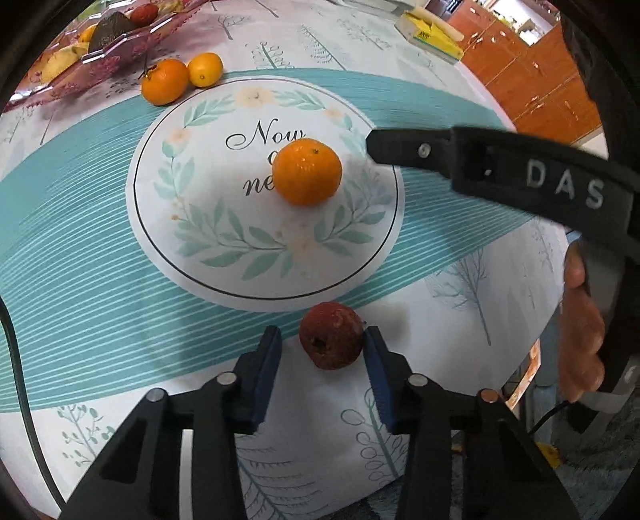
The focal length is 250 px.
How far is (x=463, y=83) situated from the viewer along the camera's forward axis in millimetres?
322

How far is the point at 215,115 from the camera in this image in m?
0.15

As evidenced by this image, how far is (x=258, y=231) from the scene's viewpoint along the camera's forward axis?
0.14 metres

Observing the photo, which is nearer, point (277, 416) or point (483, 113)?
point (277, 416)

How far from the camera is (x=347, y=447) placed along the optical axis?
124 mm

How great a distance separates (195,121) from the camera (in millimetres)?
141

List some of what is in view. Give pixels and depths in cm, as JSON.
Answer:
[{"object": "orange", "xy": [307, 172], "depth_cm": 12.2}, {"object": "small dark red fruit", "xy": [331, 335], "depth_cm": 10.9}]

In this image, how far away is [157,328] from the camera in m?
0.11

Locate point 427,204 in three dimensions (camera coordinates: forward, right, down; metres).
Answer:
(0.185, 0.090, -0.056)

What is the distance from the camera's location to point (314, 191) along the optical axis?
0.424 ft

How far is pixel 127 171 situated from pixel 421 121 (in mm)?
281

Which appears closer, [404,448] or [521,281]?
[404,448]

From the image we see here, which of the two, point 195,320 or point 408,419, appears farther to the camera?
point 195,320

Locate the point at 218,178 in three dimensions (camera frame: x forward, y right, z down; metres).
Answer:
(0.138, -0.063, -0.058)

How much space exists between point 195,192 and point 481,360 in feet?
0.83

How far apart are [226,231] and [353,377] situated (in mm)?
113

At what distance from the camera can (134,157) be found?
122mm

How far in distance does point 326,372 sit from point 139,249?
0.13 metres
